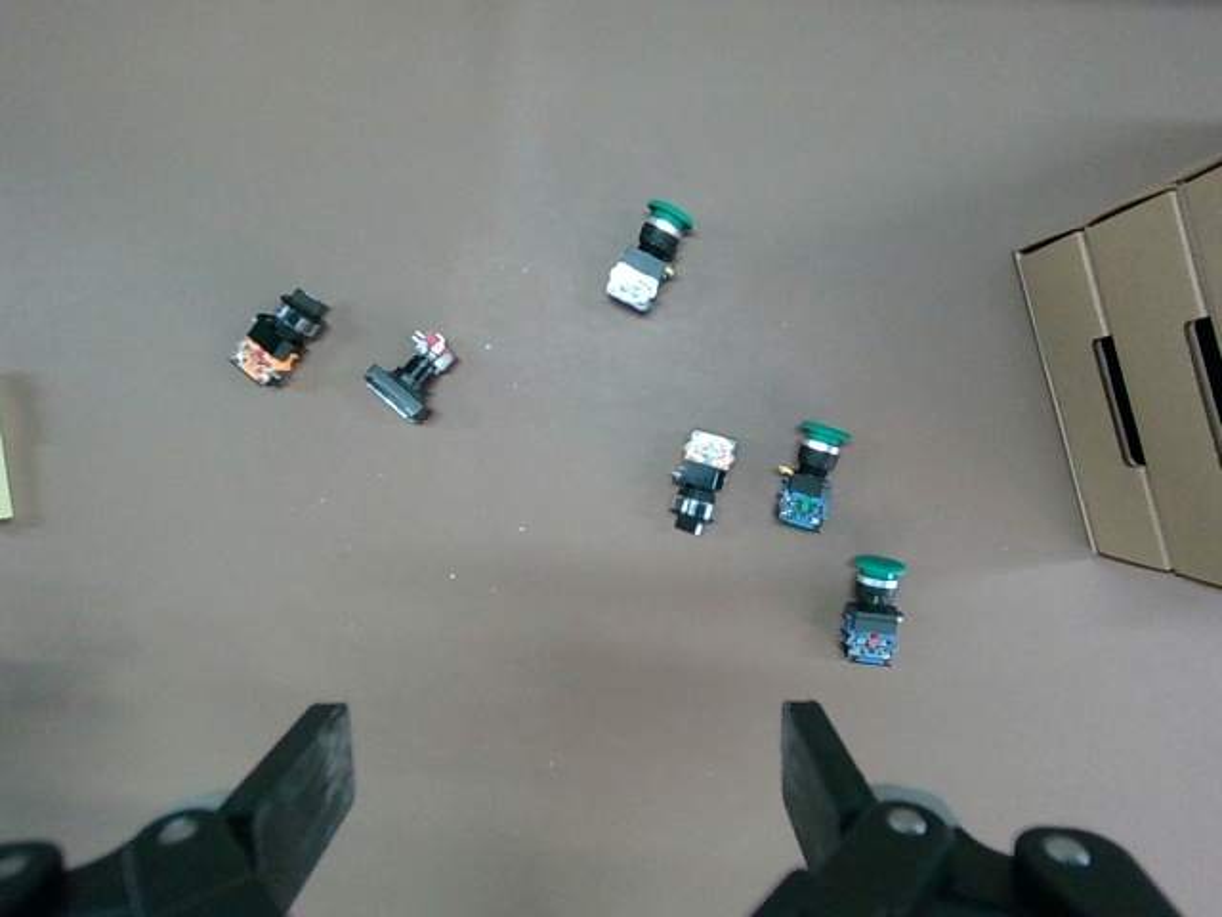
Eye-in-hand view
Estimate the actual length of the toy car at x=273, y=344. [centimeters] 7.6 cm
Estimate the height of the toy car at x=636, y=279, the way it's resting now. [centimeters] 2.5 cm
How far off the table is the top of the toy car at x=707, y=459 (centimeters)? 2.2 cm
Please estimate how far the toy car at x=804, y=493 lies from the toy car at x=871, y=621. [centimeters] 10.5 cm
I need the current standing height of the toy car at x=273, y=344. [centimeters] 3.1 cm
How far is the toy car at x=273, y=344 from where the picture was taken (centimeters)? 55.7 cm
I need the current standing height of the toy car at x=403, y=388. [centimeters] 2.8 cm
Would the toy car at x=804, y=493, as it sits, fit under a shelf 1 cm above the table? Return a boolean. false
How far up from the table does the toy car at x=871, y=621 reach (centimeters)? 3.1 cm
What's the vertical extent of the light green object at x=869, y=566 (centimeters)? 3.1 cm
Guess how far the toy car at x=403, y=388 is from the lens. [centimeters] 55.2 cm
